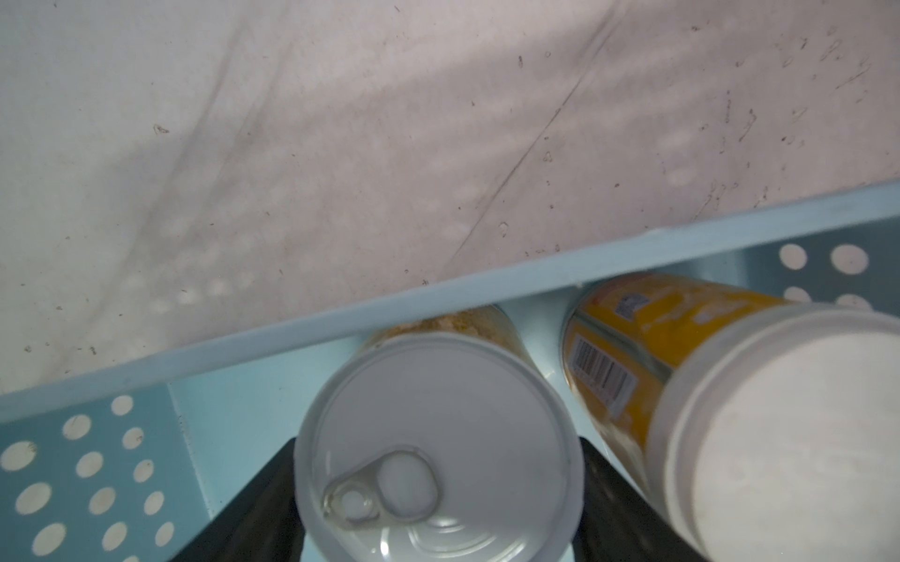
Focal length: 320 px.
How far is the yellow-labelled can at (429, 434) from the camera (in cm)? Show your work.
Actual span ~ 6.8 cm
Edges: (298, 434), (576, 434)
Apparent span = 576 - 298 = 278 px
Depth = focal length * actual span / apparent span = 320 * 6.8 / 278 = 7.8 cm
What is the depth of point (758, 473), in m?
0.07
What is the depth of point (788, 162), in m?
0.13
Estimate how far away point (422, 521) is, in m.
0.08
